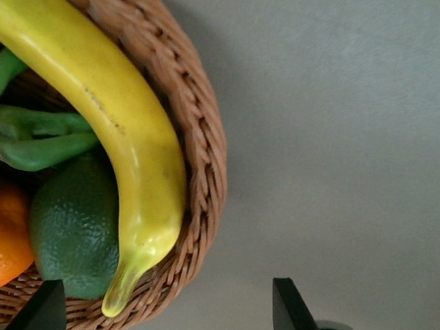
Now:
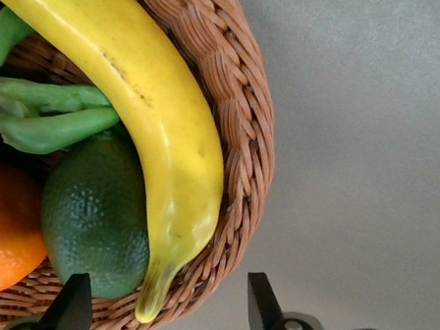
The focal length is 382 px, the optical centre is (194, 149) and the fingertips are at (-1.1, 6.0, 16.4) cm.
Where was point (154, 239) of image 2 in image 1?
[123, 246]
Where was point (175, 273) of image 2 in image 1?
[139, 276]
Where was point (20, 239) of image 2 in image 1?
[10, 244]
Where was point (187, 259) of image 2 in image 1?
[149, 265]
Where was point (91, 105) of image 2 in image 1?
[76, 130]
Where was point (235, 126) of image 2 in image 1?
[194, 152]
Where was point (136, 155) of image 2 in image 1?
[112, 174]
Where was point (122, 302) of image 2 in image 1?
[99, 303]
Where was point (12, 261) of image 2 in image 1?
[2, 263]
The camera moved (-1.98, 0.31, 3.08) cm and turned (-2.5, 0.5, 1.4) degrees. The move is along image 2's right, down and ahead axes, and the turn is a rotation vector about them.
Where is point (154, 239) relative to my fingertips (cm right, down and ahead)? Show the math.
Match in image 1: (123, 246)
Lens distortion: small
Corrected for the turn = (123, 246) rotated by (2.5, -0.5, -1.4) degrees = (122, 230)
Shift in x = 122 - 154 = -32 px
Pixels from centre = 122 - 194 = -72 px
Depth = (focal length * move right - pixels from centre * move ahead) / shift = (382 * (-1.98) - (-72) * 3.08) / (-32) = (-756.36 - (-221.76)) / (-32) = -534.6 / (-32) = 16.7 cm
Right of the camera = (x - centre x) * depth / focal length = (154 - 194) * 16.7 / 382 = -1.7 cm
Down from the camera = (y - centre y) * depth / focal length = (239 - 149) * 16.7 / 382 = 3.9 cm
Offset = (right, down, depth) - fingertips = (-1.7, 3.9, 16.7) - (-1.1, 6.0, 16.4) = (-0.6, -2.1, 0.3) cm
Would the fingertips close on that exact spot? no
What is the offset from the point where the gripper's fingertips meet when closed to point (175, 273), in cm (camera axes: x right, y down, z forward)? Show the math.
Match in image 1: (139, 276)
Lens distortion: small
Corrected for the turn = (139, 276) rotated by (2.5, -0.5, -1.4) degrees = (139, 259)
Shift in x = 139 - 175 = -36 px
Pixels from centre = 139 - 194 = -55 px
Depth = (focal length * move right - pixels from centre * move ahead) / shift = (382 * (-1.98) - (-55) * 3.08) / (-36) = (-756.36 - (-169.4)) / (-36) = -586.96 / (-36) = 16.3 cm
Right of the camera = (x - centre x) * depth / focal length = (175 - 194) * 16.3 / 382 = -0.8 cm
Down from the camera = (y - centre y) * depth / focal length = (273 - 149) * 16.3 / 382 = 5.3 cm
Offset = (right, down, depth) - fingertips = (-0.8, 5.3, 16.3) - (-1.1, 6.0, 16.4) = (0.3, -0.7, -0.1) cm
Would the fingertips close on that exact spot? yes
